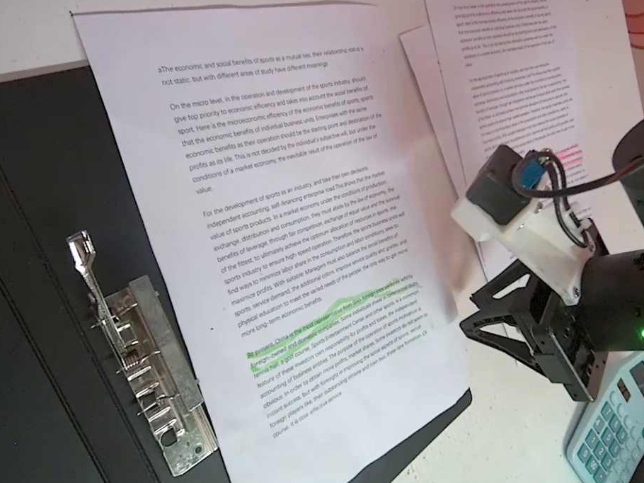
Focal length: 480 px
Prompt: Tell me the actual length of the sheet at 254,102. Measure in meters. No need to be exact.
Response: 0.30

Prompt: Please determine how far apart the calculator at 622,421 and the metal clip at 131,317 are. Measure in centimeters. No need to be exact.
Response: 51

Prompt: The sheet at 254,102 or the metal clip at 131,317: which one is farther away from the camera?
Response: sheet

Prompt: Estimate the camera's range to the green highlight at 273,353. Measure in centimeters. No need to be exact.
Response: 30

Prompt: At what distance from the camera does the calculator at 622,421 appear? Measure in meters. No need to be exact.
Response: 0.53

